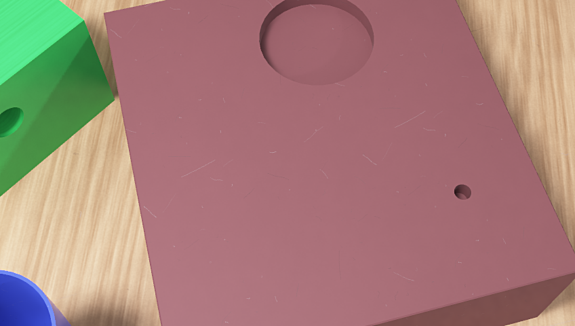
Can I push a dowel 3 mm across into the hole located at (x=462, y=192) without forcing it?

Yes

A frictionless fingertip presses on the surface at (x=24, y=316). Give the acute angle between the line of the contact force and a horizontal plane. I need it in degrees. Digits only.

5

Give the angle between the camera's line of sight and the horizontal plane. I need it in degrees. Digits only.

62

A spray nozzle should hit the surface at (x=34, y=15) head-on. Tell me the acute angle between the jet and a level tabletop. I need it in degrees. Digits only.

90

